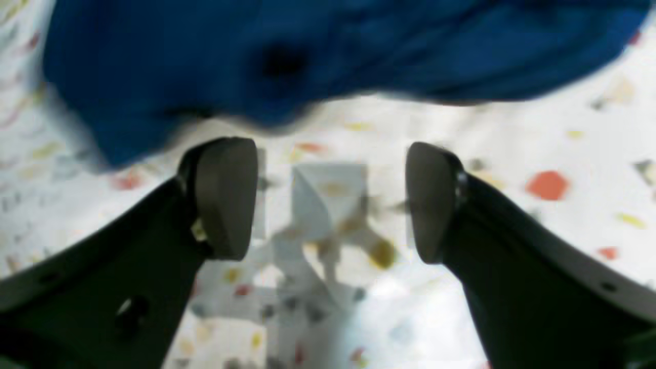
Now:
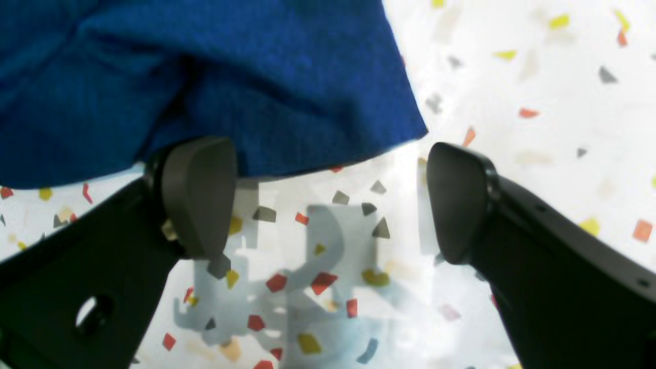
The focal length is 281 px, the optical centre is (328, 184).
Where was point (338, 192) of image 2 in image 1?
hidden
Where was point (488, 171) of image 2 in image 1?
on the gripper
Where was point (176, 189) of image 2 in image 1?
on the gripper
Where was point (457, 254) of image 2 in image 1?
on the gripper
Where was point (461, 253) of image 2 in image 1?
on the gripper
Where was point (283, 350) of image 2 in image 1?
out of view
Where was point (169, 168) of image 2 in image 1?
on the gripper
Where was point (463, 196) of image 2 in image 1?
on the gripper
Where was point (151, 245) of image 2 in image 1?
on the gripper
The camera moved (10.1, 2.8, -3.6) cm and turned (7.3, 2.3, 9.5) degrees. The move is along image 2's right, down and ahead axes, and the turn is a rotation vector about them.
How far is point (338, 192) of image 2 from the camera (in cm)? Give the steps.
Same point in image 1: hidden, so can't triangulate
Estimated depth ≈ 13.7 cm
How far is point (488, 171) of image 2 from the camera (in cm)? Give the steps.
Same point in image 1: it moves with the camera, so can't triangulate
Estimated depth ≈ 6.8 cm
